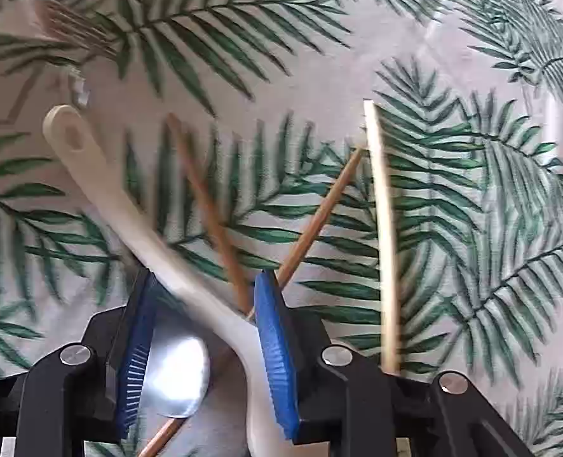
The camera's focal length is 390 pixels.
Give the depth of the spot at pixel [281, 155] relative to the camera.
Maybe 15.6 cm.
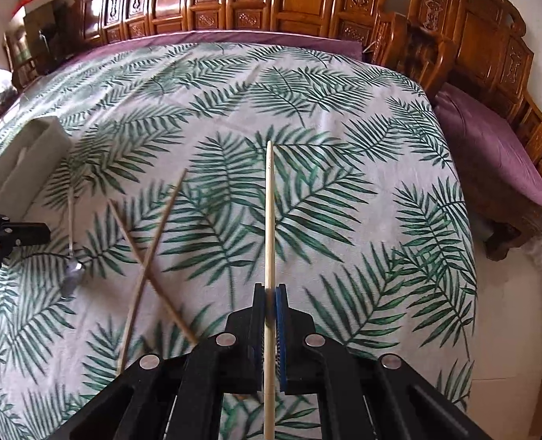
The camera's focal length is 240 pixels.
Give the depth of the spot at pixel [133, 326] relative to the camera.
Maybe 14.2 cm.
